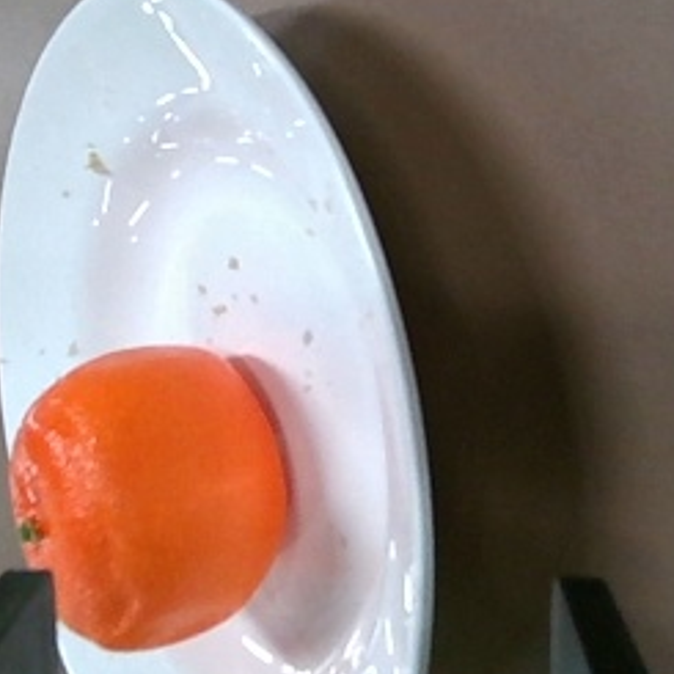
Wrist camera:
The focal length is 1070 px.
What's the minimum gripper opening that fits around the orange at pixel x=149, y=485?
0.066 m
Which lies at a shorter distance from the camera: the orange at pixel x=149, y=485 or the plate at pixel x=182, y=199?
the orange
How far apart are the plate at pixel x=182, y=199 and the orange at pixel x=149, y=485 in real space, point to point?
0.088 m
